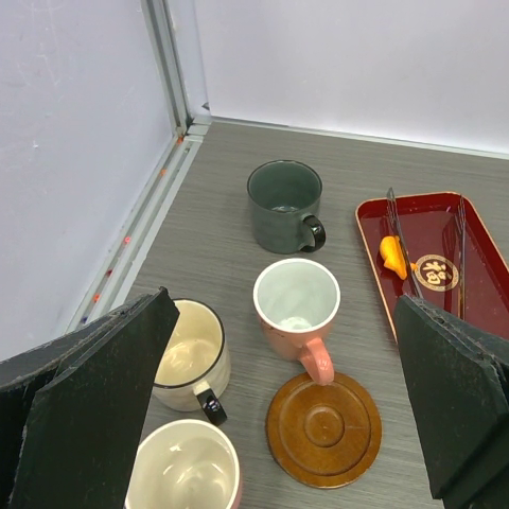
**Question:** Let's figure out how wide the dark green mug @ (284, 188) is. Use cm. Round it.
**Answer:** ~8 cm

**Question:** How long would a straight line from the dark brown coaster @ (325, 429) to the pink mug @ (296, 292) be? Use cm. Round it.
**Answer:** ~14 cm

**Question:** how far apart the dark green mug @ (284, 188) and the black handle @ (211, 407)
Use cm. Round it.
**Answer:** ~30 cm

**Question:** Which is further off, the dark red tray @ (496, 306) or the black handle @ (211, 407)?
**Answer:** the dark red tray

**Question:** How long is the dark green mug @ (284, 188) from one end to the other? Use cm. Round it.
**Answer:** ~12 cm

